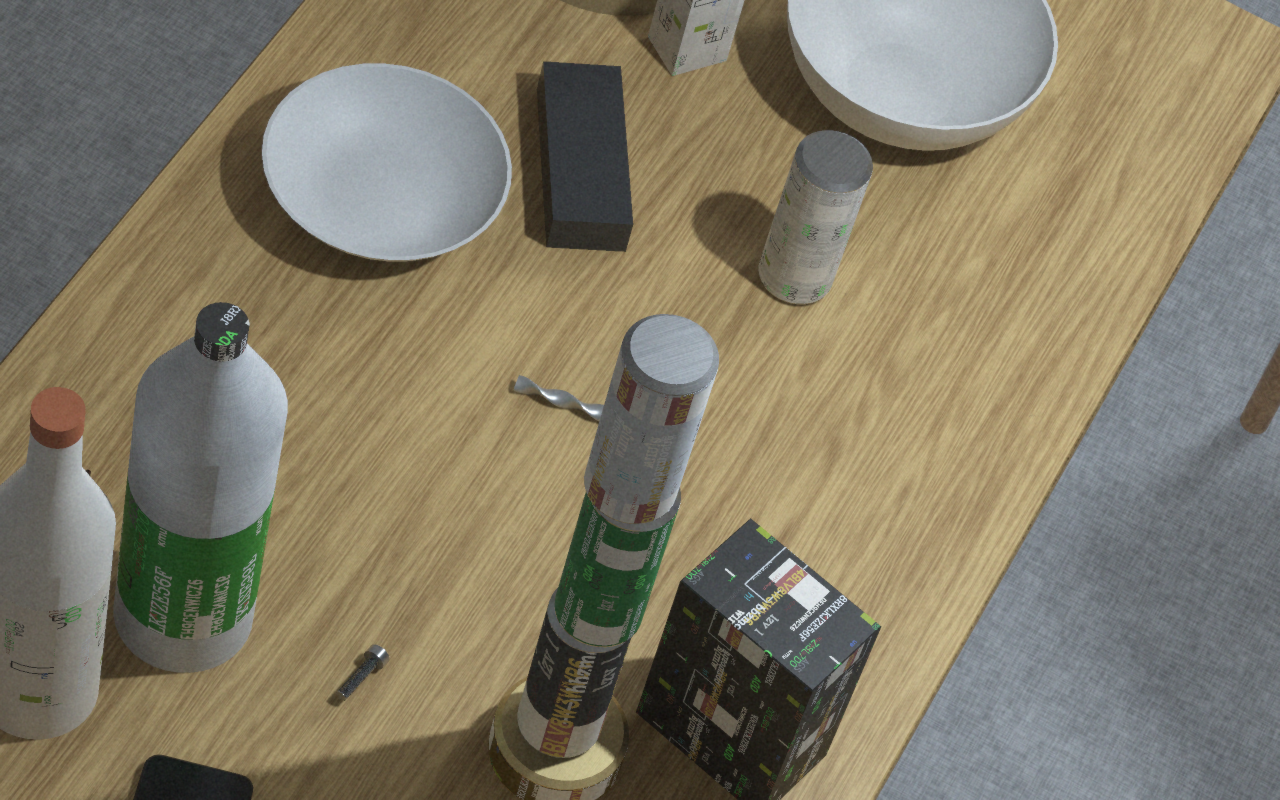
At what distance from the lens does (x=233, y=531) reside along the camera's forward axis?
2175 mm

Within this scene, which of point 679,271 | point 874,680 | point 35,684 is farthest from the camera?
point 679,271

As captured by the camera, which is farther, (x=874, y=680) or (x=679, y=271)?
(x=679, y=271)

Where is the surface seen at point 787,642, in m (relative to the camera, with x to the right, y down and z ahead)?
(0.088, 0.145, 2.196)

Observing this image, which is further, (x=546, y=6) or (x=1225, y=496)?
(x=1225, y=496)

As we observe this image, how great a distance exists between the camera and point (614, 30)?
8.743ft

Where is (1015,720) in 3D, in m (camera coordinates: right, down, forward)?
(0.335, 0.286, 3.273)

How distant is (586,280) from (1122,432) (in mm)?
1078

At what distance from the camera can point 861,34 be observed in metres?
2.695

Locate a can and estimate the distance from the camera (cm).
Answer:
(610,575), 209.2 cm

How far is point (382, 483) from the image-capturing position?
2.403 m

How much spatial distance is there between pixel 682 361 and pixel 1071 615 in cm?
146.1

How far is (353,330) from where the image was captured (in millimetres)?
2470

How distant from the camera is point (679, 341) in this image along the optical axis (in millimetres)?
1960

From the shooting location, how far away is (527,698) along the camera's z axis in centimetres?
224.0

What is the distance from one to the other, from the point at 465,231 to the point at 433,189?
0.178 feet

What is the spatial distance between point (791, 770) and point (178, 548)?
0.408m

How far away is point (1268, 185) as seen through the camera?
3693 mm
